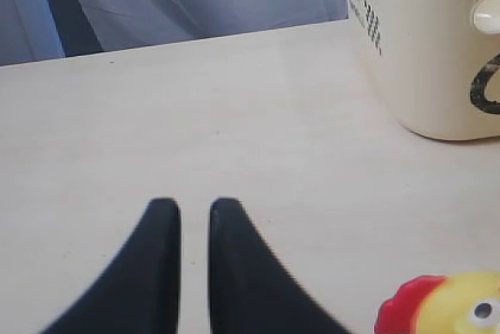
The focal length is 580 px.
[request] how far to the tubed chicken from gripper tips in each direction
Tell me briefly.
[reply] Approximately 4.6 in right, 3.9 in down and 3.2 in forward.
